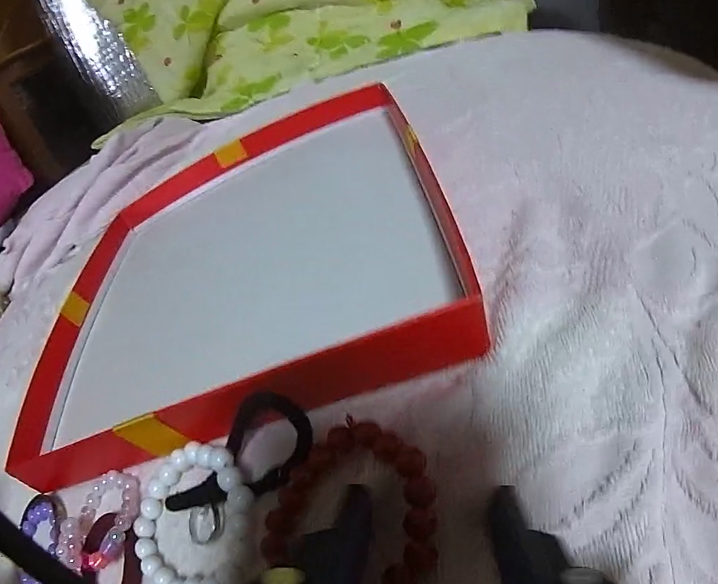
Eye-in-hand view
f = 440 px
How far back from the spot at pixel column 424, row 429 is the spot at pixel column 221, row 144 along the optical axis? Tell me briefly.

My estimate is 39.7 cm.

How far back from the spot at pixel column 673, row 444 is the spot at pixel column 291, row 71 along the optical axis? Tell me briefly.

My estimate is 55.0 cm.

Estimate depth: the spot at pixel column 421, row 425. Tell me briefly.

It's roughly 13.9 cm from the lens.

